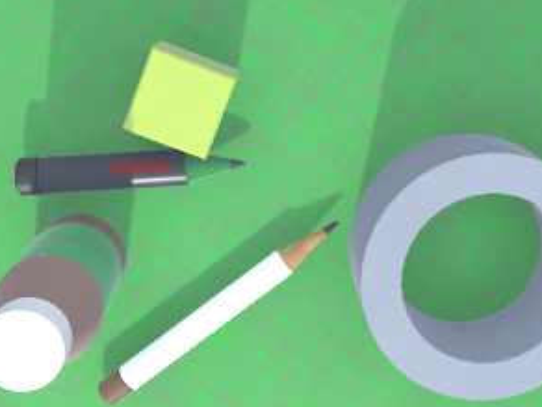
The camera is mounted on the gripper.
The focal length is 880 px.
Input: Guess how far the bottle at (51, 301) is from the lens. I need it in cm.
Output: 32.9
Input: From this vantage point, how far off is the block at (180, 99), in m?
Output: 0.367
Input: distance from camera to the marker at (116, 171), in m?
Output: 0.394
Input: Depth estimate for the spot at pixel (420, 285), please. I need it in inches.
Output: 16.8
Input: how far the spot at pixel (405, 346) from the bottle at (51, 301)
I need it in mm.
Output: 150
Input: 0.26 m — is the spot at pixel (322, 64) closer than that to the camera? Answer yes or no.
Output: no
